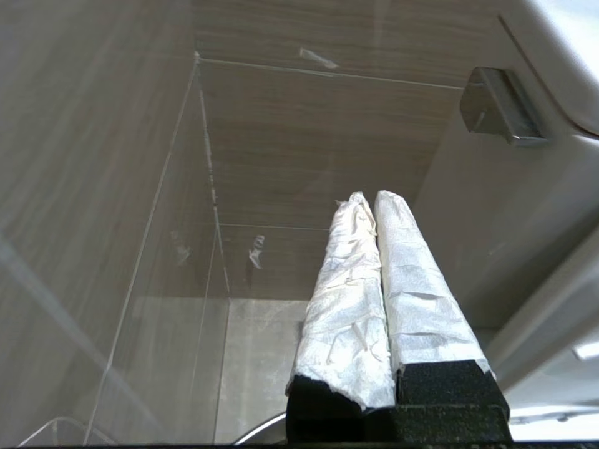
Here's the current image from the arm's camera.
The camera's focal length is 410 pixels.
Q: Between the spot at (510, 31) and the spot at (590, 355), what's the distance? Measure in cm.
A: It comes to 24.3 cm.
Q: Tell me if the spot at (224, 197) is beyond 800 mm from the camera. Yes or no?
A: No
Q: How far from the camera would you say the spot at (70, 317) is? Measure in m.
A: It's roughly 0.200 m from the lens.
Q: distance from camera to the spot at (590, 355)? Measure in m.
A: Its depth is about 0.266 m.
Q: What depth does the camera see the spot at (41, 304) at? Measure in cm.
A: 17.4 cm.
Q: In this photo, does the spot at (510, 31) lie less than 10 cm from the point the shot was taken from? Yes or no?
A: No
